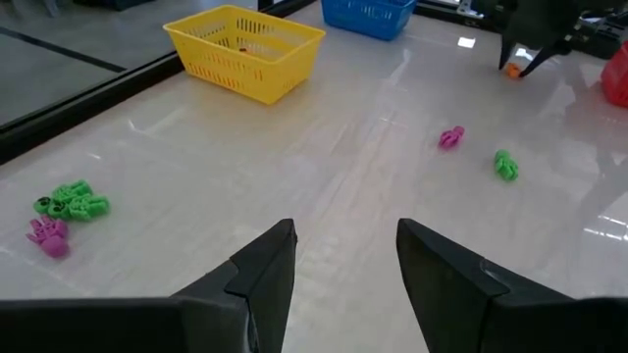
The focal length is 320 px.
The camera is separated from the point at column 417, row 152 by 13.2 inches.
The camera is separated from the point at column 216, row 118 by 13.7 inches.
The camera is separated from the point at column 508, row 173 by 12.2 inches.
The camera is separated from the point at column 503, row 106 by 17.0 inches.
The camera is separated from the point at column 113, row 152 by 11.7 inches.
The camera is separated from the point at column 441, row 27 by 25.0 inches.
